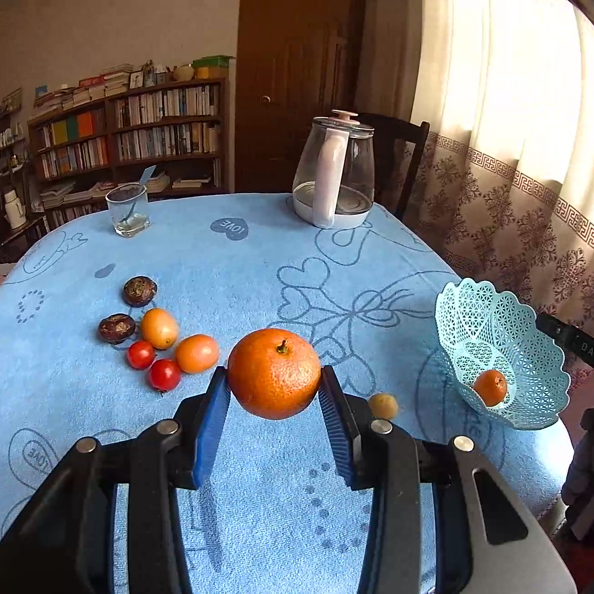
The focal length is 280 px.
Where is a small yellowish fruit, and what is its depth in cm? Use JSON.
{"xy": [383, 405], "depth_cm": 21.1}
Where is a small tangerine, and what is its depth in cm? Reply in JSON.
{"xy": [490, 387], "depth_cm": 21.0}
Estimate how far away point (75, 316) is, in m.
0.282
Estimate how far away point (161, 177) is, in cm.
173.9
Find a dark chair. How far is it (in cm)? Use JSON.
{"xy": [412, 172], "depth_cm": 101.4}
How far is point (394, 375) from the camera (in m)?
0.256
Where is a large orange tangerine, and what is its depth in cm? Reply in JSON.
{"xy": [273, 373], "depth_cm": 10.0}
